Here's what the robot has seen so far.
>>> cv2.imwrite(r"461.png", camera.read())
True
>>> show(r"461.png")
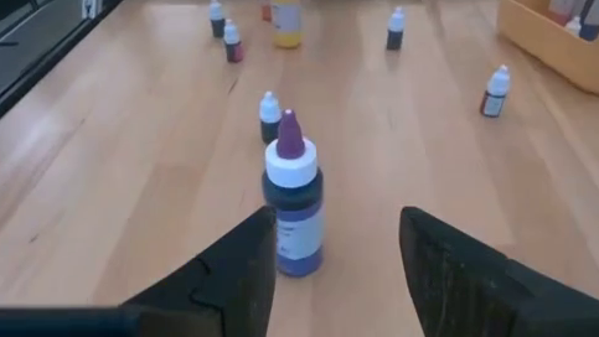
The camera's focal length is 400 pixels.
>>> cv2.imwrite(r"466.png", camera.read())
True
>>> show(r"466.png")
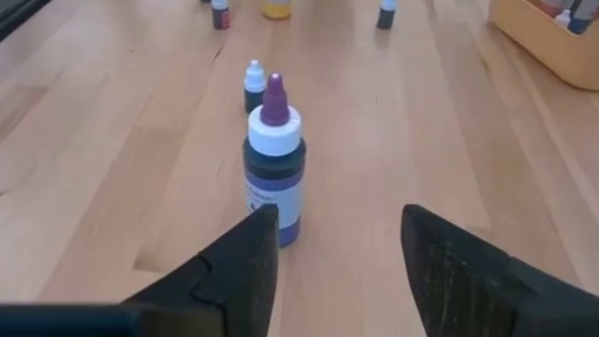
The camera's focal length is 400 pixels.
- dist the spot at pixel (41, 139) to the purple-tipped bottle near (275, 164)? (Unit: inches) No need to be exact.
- 9 inches
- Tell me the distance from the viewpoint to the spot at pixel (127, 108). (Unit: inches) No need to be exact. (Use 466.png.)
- 14 inches
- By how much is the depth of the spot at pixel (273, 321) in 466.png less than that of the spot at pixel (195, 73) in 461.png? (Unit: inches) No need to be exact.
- 9 inches
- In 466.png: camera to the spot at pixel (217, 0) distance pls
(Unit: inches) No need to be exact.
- 17 inches
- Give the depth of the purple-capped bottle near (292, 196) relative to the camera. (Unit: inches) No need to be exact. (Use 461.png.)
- 8 inches
